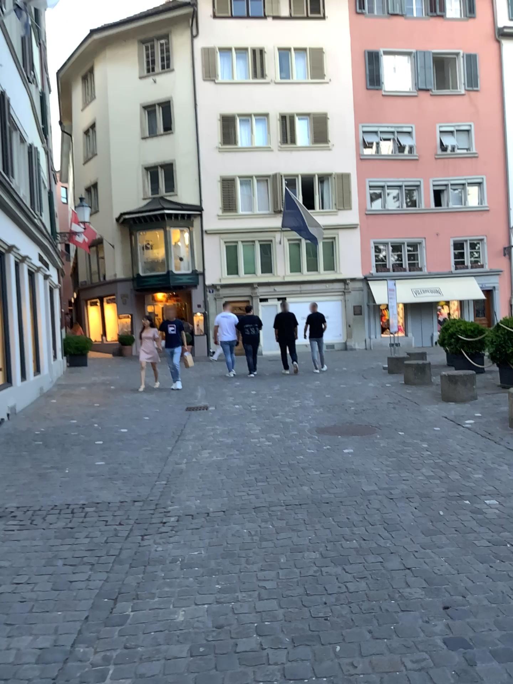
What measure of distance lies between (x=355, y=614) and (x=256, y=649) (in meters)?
0.47

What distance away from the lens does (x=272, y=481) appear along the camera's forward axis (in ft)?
14.8

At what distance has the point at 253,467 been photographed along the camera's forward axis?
4.91 m

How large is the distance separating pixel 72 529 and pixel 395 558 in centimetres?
206

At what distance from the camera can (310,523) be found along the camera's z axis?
3541 millimetres

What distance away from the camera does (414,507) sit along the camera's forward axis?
3.71 meters

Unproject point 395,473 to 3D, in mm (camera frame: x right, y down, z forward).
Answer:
(1101, 1088, 4480)

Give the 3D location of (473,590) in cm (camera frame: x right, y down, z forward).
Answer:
(99, 116, 259)

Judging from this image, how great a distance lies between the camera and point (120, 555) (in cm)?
324

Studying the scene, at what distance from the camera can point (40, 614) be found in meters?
2.62

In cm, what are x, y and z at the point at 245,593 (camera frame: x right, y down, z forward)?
(-5, 122, 269)

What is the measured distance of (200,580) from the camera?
2871mm

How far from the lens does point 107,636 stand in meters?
2.42

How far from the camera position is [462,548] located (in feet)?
10.0
